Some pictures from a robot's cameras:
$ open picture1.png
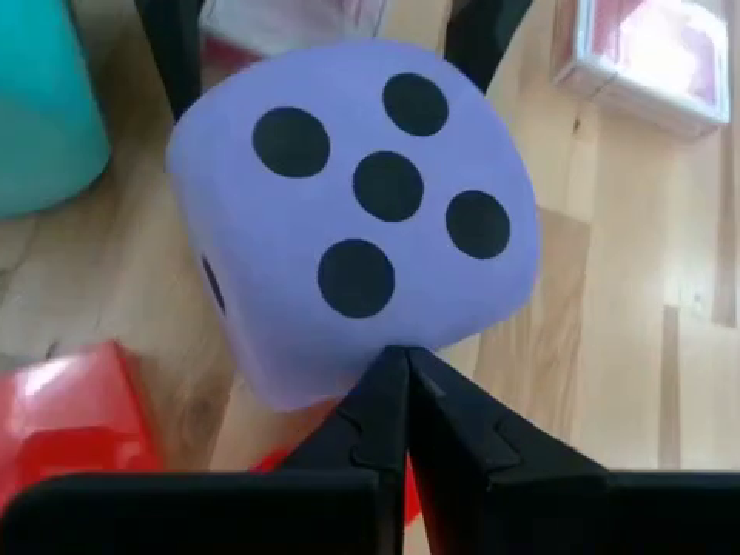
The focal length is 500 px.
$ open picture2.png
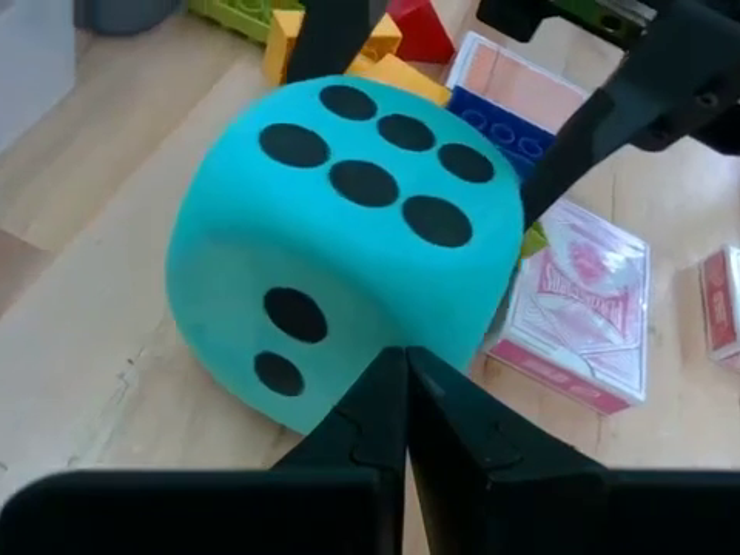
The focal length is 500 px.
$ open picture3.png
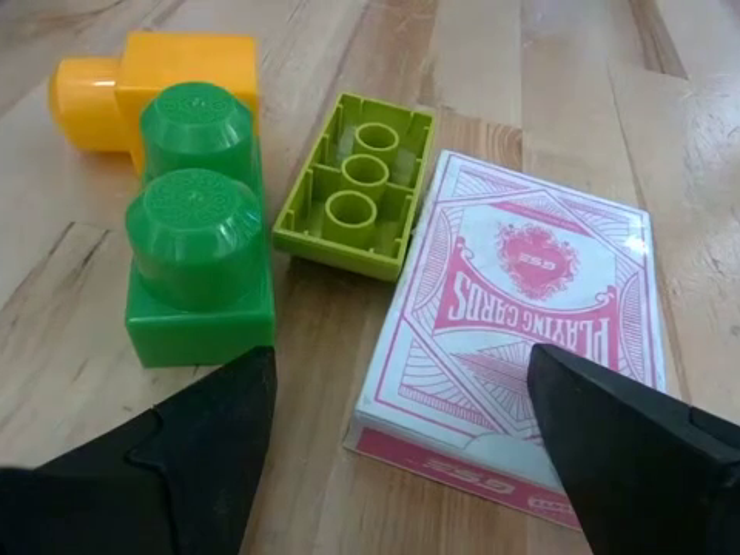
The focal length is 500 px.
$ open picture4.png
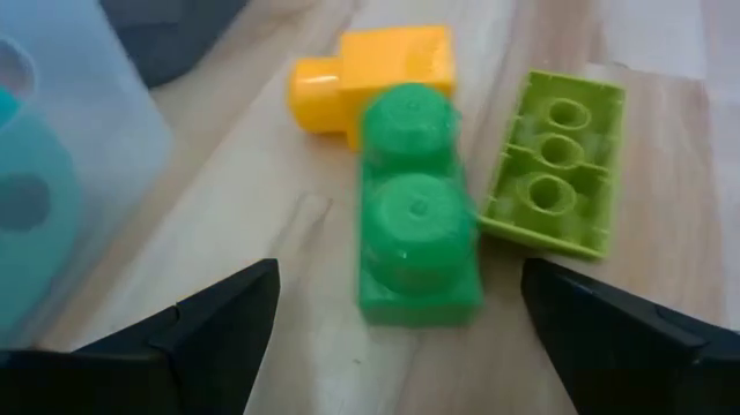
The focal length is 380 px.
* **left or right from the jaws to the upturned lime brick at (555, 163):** right
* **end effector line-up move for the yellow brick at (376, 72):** 0.9 centimetres to the left / 5.6 centimetres up
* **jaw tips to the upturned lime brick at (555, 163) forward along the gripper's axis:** 1.4 centimetres
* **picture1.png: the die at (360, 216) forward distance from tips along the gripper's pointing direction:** 0.9 centimetres
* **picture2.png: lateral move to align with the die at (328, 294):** 1.8 centimetres to the left
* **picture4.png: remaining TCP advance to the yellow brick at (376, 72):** 3.3 centimetres
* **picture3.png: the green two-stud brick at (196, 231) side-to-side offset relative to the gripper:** 4.2 centimetres to the left
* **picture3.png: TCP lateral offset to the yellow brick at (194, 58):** 5.5 centimetres to the left
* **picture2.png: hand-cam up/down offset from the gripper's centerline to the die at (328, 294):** 1.6 centimetres up
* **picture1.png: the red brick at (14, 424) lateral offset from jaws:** 9.7 centimetres to the left
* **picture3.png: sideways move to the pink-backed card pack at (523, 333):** 2.5 centimetres to the right
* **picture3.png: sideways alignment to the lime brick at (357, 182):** 1.2 centimetres to the left
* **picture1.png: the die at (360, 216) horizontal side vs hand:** left
